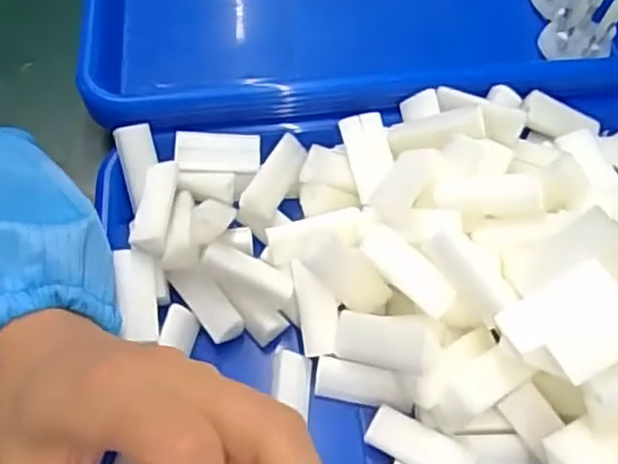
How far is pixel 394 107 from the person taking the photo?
0.374 m

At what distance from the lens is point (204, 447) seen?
0.174m

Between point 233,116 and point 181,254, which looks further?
point 233,116

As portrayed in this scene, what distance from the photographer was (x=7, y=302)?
0.255m

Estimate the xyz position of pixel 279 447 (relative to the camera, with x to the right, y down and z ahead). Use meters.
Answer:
(-0.008, 0.059, 0.194)

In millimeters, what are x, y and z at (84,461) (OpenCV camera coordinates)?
(-69, 70, 215)

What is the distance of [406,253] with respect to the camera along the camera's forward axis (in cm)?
30.6

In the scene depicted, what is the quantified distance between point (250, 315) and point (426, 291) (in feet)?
0.275

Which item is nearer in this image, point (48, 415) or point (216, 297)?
point (48, 415)

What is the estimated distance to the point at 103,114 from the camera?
360 millimetres

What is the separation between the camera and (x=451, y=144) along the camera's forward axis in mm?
328

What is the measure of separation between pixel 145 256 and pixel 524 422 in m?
0.186

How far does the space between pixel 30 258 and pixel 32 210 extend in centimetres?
3.4

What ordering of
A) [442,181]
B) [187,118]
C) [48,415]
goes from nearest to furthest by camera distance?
[48,415], [442,181], [187,118]

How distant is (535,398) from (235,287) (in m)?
0.139

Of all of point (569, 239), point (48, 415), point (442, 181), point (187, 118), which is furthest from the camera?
point (187, 118)

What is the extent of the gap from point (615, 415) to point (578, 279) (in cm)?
5.3

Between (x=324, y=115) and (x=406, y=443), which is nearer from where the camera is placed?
(x=406, y=443)

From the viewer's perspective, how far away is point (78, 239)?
11.04 inches

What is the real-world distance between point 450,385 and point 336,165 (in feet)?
0.390

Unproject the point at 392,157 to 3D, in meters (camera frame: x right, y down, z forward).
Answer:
(0.041, -0.037, 0.340)

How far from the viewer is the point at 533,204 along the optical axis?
306 mm

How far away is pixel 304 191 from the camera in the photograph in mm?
345
